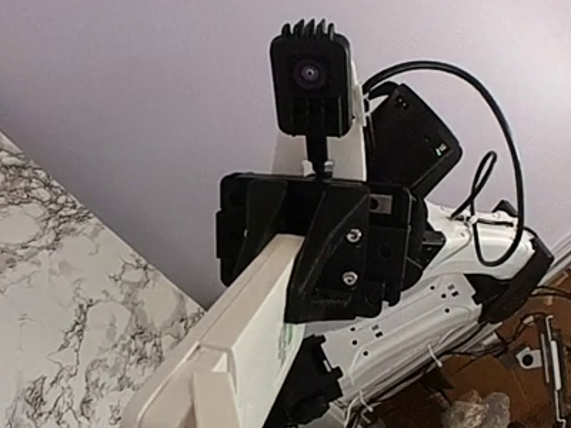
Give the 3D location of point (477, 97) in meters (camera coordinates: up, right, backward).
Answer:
(0.171, 0.278, -0.652)

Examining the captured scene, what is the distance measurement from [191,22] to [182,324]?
0.41 m

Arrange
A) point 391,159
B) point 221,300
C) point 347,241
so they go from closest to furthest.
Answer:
point 221,300 → point 347,241 → point 391,159

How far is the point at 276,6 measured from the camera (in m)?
0.61

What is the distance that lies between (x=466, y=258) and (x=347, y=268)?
9.39 inches

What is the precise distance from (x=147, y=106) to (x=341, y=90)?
1.610ft

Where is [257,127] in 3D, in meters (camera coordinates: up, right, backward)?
(0.120, -0.037, -0.662)

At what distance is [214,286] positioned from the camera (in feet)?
2.44

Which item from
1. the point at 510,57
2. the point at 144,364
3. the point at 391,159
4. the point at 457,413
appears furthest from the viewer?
the point at 457,413

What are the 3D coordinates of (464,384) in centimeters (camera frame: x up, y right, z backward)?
(-85.1, 94.8, -228.0)

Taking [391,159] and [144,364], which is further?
[144,364]

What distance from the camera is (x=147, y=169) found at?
676 millimetres

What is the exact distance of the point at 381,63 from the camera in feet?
2.09

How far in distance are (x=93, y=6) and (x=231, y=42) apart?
0.659 ft

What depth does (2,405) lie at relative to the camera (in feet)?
1.09

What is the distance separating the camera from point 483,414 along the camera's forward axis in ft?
6.14

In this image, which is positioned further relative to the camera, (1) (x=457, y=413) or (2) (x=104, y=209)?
(1) (x=457, y=413)

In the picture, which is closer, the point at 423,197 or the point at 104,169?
the point at 423,197

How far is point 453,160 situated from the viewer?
30.9 cm

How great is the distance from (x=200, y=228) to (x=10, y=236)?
292mm

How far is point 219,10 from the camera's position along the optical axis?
60.7 cm

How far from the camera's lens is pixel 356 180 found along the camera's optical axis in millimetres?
248

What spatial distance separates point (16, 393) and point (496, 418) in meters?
2.05
